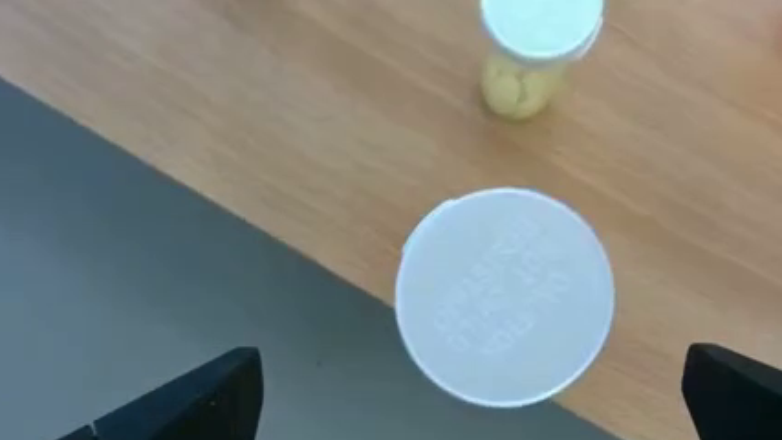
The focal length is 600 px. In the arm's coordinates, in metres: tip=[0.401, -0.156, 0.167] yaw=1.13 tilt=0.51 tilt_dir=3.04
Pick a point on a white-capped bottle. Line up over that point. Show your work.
White-capped bottle: at (506, 294)
Spot straight below the gripper: (489, 376)
Gap right in the image ≈ 0.003 m
Gap up in the image ≈ 0.017 m
Image right, in the arm's axes = (cos(yaw), sin(yaw)) = (cos(1.13), sin(1.13)) = (0.427, 0.904)
Image up, in the arm's axes = (-sin(yaw), cos(yaw)) = (-0.904, 0.427)
Move = gap right × image right + gap up × image up = 0.003 × (0.427, 0.904) + 0.017 × (-0.904, 0.427) = (-0.014, 0.010) m
Target = tip + move = (0.401, -0.156) + (-0.014, 0.010) = (0.387, -0.146) m
Length of the move = √((-0.014)² + 0.010²) = 0.017 m
Already lined up (within 0.02 m)? 0.017 < 0.02, so yes
